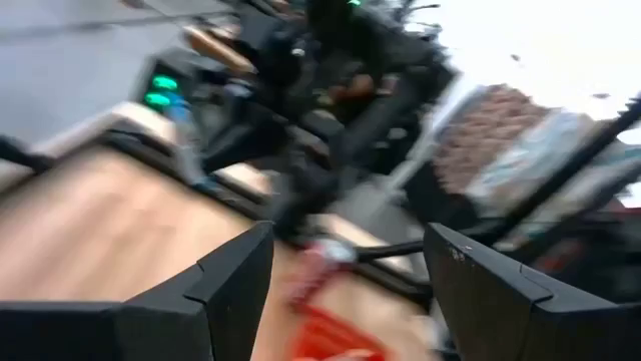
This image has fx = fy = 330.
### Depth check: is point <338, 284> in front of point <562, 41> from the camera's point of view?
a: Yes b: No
a

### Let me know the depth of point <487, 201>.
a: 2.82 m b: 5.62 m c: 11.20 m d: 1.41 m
a

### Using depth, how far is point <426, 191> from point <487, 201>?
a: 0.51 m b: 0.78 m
b

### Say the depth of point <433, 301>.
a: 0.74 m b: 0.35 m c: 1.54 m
a

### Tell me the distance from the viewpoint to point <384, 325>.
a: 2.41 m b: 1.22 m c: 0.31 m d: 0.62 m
d

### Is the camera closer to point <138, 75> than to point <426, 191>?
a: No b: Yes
b

